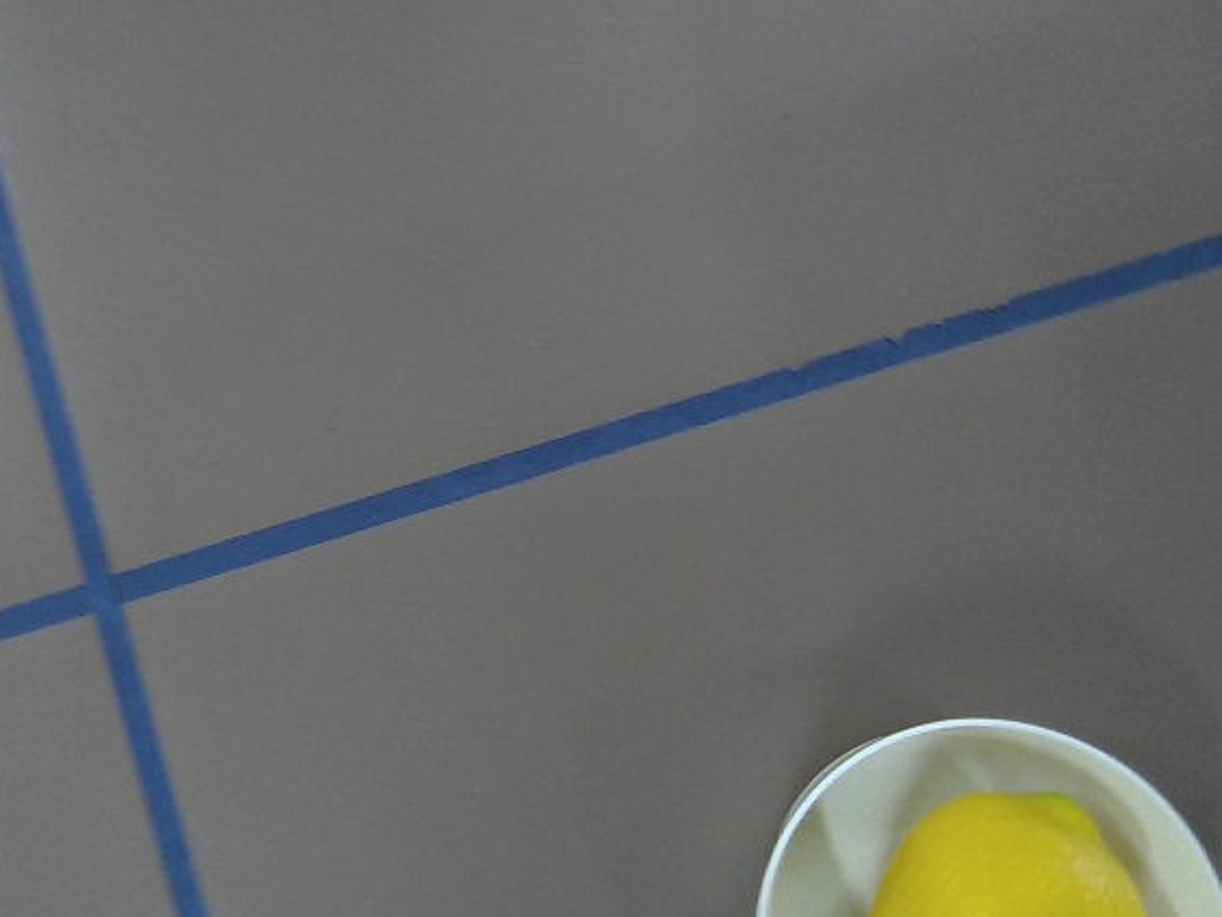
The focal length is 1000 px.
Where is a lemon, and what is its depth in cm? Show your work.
Location: (999, 875)
Edge pixels: (885, 876), (1128, 876)
Apparent span = 1128 − 885 = 243 px
True span ≈ 6.3 cm
Depth = focal length × true span ÷ apparent span = 1000 × 6.3 ÷ 243 = 25.9 cm
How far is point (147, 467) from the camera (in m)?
0.326
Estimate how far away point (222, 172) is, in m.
0.332
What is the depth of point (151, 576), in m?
0.323
